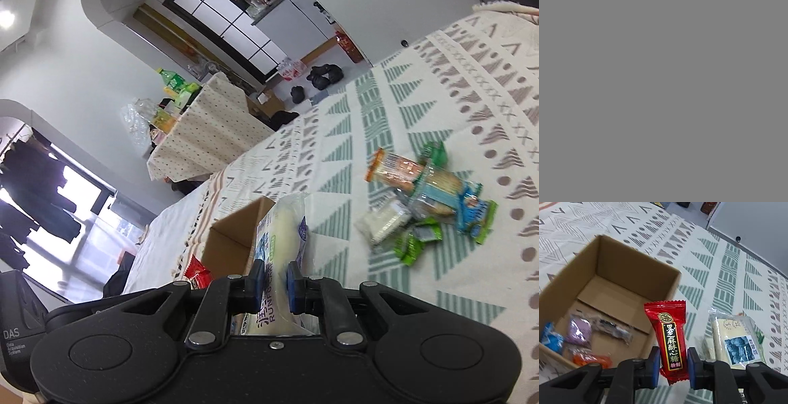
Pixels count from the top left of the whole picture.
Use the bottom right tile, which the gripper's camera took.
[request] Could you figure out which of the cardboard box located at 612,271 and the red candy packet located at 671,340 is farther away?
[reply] The cardboard box.
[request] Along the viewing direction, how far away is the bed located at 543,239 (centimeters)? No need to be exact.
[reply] Roughly 38 centimeters.
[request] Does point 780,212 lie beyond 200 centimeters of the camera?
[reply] No.
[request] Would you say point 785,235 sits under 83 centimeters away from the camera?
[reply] No.
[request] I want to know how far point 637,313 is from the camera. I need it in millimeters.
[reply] Roughly 336 millimeters.
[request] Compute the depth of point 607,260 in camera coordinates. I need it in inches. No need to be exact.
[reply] Roughly 13 inches.
